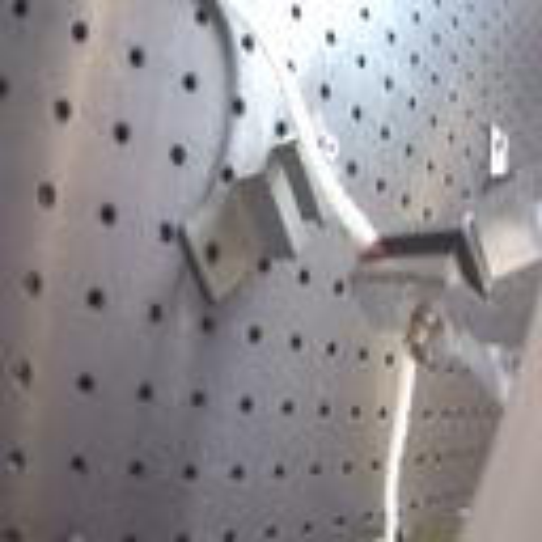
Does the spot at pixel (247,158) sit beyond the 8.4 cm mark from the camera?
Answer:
yes
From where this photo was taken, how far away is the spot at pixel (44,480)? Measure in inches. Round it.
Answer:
6 in
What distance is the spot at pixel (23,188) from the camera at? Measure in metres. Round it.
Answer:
0.14 m
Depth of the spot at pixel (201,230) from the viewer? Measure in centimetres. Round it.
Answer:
18 cm
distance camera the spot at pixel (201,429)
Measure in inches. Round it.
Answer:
7 in
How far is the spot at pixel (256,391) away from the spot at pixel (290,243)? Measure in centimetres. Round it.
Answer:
6 cm
